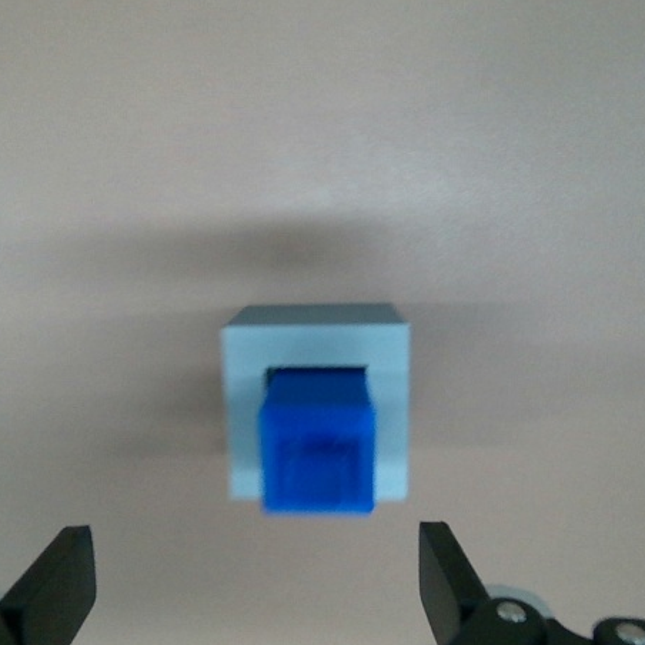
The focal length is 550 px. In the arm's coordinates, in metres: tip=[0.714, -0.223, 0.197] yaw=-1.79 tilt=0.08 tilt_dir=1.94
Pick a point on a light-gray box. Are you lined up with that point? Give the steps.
Light-gray box: at (318, 346)
Going straight down, the gripper lands at: (283, 435)
Error right in the image ≈ 0.013 m
Error up in the image ≈ 0.024 m
Image right, in the arm's axes = (cos(yaw), sin(yaw)) = (cos(-1.79), sin(-1.79)) = (-0.217, -0.976)
Image up, in the arm's axes = (-sin(yaw), cos(yaw)) = (0.976, -0.217)
Move = error right × image right + error up × image up = 0.013 × (-0.217, -0.976) + 0.024 × (0.976, -0.217) = (0.021, -0.018) m
New position = tip + move = (0.714, -0.223) + (0.021, -0.018) = (0.735, -0.241) m
Length of the move = √(0.021² + (-0.018)²) = 0.028 m
Lined up (within 0.02 m)? 0.028 ≥ 0.02, so no
